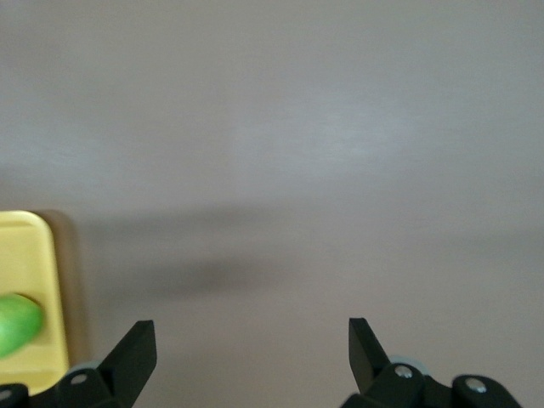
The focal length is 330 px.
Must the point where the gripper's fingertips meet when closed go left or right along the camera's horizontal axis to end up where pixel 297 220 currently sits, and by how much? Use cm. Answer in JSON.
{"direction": "right", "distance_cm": 4.2}

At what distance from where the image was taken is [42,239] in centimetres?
43.0

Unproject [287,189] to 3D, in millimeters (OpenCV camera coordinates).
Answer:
(18, -21, 446)

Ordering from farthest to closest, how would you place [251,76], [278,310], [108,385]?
[278,310] > [251,76] > [108,385]

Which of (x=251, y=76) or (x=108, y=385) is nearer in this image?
(x=108, y=385)

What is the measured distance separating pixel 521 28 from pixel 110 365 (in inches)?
21.80

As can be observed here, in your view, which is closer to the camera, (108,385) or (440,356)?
(108,385)

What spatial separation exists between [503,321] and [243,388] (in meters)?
0.38

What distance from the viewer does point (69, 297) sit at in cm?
47.1

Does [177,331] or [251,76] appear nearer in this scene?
[251,76]

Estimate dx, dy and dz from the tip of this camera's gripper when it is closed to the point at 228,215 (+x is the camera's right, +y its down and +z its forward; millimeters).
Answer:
(-52, -46, 288)

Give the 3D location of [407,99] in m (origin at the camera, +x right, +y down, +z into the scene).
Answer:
(0.175, -0.138, 0.428)

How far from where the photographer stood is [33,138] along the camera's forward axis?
0.45 meters

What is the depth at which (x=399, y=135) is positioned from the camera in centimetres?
43.4

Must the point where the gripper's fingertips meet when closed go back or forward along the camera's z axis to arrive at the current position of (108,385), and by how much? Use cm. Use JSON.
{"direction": "back", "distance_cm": 5.4}

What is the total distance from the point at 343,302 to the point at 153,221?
0.29 meters

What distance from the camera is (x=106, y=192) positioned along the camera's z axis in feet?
1.49

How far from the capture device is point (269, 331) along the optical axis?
0.47 meters

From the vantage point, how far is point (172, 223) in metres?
0.46

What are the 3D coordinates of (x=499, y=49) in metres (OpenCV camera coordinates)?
(0.289, -0.200, 0.418)

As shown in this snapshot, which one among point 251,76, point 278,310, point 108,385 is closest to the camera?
point 108,385

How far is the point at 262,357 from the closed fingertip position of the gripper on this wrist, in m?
0.35

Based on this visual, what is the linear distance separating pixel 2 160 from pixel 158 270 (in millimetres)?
264

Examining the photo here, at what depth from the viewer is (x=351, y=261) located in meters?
0.46

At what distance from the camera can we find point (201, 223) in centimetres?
45.4

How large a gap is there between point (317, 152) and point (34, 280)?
0.44 metres

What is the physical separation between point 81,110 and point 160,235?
0.654ft
